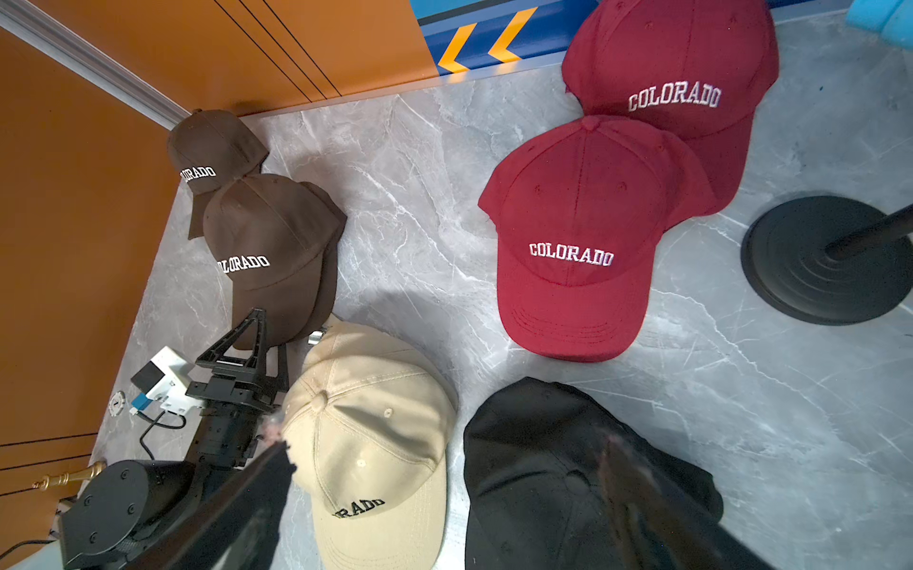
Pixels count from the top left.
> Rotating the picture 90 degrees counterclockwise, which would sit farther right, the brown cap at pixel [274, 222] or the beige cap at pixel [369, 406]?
the beige cap
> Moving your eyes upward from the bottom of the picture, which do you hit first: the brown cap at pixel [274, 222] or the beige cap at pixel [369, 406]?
the beige cap
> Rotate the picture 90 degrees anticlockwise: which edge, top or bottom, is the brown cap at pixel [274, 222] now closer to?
bottom
